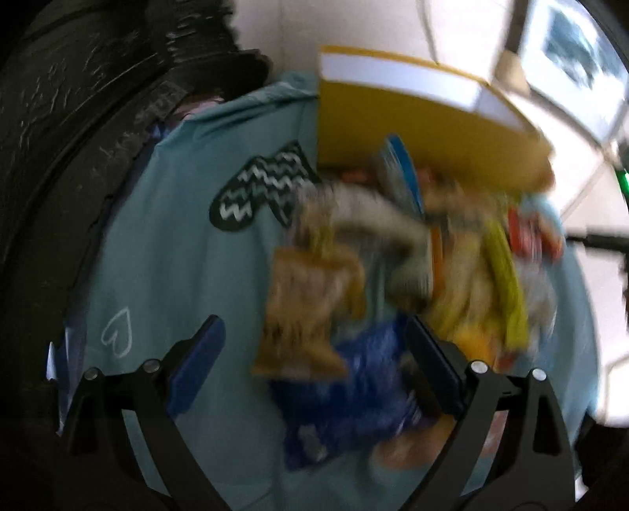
Looking through the camera, the spot at pixel <134, 211> is about 226 mm away.
The estimated depth of the spot at pixel <418, 116> from the camera is 196 mm.
The spot at pixel <518, 195> lies at roughly 263 mm from the camera.
The range from the camera to the spot at pixel <173, 324> is 180 mm.
